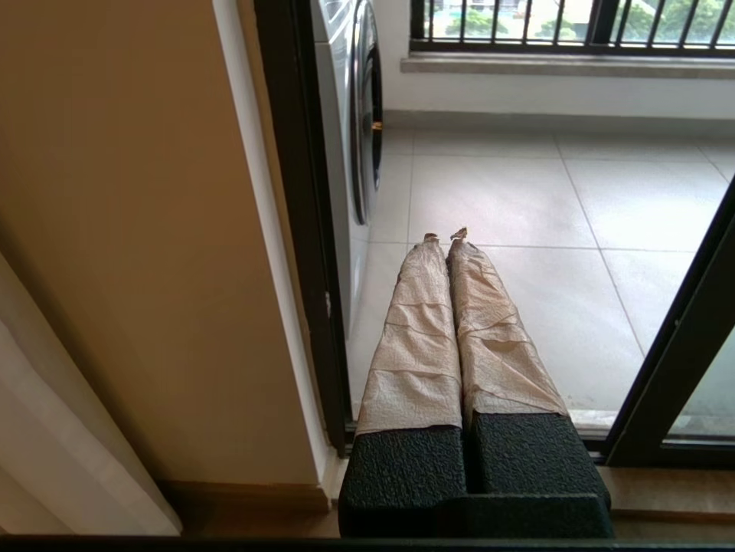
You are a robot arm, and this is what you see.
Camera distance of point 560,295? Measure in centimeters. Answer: 137.4
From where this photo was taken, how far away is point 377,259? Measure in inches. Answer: 61.4
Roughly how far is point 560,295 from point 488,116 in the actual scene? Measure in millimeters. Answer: 1071
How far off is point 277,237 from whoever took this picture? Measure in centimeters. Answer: 58.4
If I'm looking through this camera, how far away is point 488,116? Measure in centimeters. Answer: 213.8
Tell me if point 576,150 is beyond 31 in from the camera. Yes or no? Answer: Yes.
